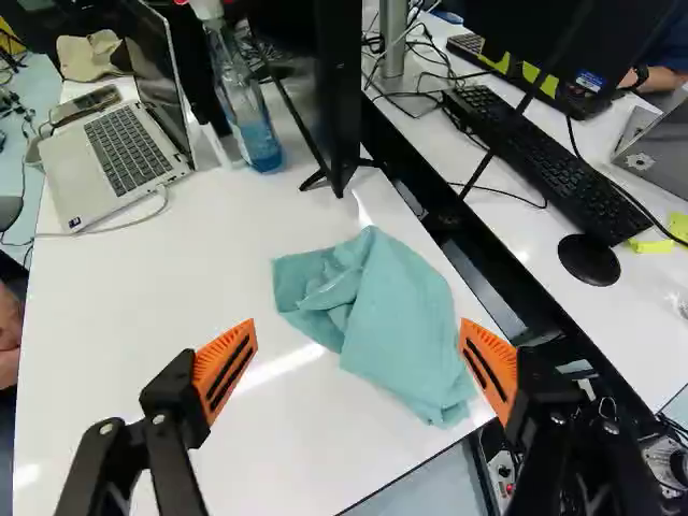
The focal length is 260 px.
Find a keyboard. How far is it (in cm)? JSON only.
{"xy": [543, 161], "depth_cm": 44.7}
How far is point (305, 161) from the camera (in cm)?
49.7
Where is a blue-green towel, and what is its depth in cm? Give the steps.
Pixel: (400, 324)
Edges: (309, 251), (475, 391)
Apparent span = sqrt((475 - 309)^2 + (391 - 251)^2) = 217 px
Actual span ≈ 29.0 cm
Distance = focal length * actual span / apparent span = 260 * 29.0 / 217 = 34.7 cm
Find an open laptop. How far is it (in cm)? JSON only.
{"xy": [124, 145], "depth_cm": 50.1}
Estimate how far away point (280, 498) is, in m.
0.265
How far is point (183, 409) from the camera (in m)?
0.109
